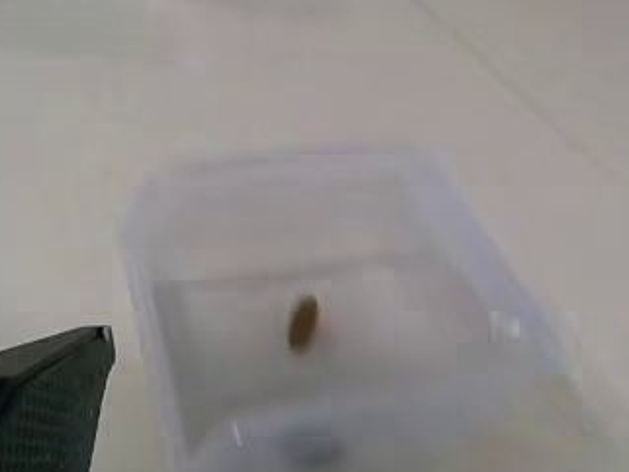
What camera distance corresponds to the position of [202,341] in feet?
0.844

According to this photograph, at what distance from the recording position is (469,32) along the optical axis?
43.5cm

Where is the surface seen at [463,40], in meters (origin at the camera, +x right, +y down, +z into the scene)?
(0.080, -0.106, 0.427)

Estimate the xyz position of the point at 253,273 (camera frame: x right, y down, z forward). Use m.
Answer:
(-0.023, 0.014, 0.283)

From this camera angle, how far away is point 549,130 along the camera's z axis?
372 millimetres

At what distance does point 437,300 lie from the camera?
11.12 inches

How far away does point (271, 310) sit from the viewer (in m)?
0.271

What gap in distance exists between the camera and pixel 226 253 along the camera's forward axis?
28.8 cm

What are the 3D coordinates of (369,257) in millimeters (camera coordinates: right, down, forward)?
(20, 8, 295)

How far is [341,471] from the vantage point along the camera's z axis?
0.223 meters

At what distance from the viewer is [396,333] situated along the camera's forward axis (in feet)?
0.884

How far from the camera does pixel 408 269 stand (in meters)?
0.292
